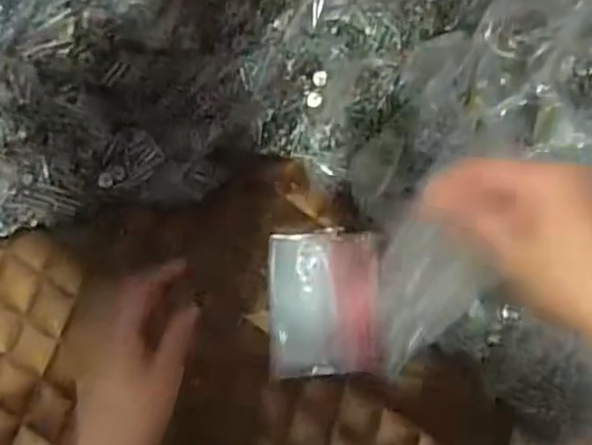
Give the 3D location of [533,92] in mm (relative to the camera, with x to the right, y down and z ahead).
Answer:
(223, -122, 613)

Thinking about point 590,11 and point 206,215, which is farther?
point 206,215

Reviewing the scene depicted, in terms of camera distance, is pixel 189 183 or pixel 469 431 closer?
pixel 469 431

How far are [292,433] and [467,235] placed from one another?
1.109 feet

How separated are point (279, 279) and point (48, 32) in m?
0.312

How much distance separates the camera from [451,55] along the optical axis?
70.7 cm

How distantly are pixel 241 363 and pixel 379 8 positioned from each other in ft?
1.356

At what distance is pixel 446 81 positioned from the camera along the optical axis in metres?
0.676

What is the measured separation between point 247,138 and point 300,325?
20.0 cm

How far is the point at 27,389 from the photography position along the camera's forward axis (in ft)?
2.079

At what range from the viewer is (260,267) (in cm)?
68.5

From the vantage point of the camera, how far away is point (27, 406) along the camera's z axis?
0.627 m

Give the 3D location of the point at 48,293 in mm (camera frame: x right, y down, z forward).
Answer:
(-248, 72, 656)

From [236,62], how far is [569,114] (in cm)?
32.1

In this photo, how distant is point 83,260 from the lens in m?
0.663

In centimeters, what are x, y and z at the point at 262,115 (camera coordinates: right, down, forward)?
(-3.4, -11.0, 67.3)

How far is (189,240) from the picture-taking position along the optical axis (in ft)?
2.247

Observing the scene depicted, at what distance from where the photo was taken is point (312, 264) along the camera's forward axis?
653mm

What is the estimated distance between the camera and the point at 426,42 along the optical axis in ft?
2.398

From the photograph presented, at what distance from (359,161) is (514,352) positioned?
0.788 feet

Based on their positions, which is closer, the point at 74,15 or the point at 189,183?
the point at 74,15
